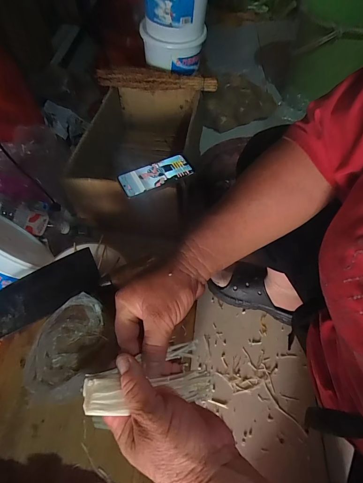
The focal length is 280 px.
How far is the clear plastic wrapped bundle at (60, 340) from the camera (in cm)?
38.1
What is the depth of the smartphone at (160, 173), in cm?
60.7
